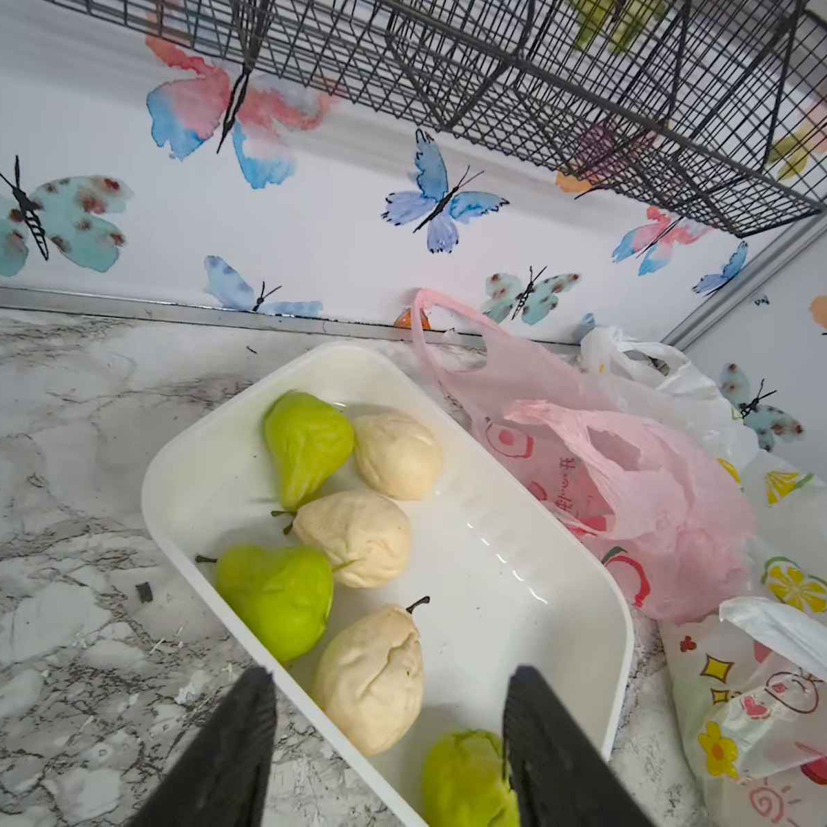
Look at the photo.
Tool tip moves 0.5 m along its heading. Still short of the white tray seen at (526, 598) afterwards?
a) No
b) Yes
a) No
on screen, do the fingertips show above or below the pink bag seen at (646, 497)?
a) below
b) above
a) below
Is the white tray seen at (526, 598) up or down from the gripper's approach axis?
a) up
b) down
b) down
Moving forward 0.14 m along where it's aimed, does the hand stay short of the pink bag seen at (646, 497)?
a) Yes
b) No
a) Yes
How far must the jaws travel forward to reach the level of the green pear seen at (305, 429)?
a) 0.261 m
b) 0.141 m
a) 0.261 m
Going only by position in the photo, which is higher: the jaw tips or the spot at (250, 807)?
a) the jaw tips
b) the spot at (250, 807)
a) the jaw tips
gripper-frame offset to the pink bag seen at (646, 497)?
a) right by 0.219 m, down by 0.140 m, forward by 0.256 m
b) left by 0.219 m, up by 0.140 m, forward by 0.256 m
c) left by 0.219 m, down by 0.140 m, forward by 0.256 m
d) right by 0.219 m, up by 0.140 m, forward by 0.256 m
a) right by 0.219 m, down by 0.140 m, forward by 0.256 m
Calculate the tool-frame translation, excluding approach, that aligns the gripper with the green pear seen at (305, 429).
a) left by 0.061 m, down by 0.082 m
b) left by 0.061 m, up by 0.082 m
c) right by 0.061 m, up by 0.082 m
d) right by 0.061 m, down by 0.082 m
a) left by 0.061 m, down by 0.082 m
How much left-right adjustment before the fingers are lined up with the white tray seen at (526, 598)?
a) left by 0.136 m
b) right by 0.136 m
b) right by 0.136 m
